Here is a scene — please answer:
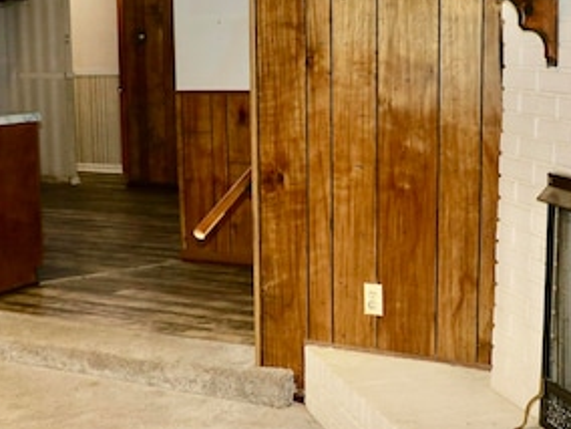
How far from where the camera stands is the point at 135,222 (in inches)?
298

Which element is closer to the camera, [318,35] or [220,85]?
[318,35]

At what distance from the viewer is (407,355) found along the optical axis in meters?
3.87

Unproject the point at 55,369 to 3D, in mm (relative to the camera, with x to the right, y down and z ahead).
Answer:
(-989, 666, 4626)

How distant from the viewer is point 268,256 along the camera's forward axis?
4.09m

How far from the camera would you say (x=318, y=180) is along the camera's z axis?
3959mm

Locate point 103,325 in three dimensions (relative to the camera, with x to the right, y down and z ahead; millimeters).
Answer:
(-823, 502, 4877)

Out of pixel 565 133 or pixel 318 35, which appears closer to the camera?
pixel 565 133

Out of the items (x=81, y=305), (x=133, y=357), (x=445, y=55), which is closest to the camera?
(x=445, y=55)

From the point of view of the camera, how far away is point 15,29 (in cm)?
998

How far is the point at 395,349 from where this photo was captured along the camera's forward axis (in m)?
3.90

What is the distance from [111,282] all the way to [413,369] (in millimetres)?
2446

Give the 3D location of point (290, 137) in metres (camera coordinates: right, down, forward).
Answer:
(0.02, -0.28, 3.99)

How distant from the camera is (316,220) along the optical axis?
398 cm

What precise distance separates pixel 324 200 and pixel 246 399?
2.80ft

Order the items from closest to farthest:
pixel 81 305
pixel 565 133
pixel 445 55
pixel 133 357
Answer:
pixel 565 133 < pixel 445 55 < pixel 133 357 < pixel 81 305

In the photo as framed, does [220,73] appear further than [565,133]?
Yes

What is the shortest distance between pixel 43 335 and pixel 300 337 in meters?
1.30

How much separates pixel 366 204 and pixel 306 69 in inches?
21.0

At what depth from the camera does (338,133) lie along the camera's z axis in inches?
153

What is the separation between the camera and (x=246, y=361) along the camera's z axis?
427 centimetres

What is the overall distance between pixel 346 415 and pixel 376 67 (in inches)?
47.8

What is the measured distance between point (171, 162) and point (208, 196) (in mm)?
2886
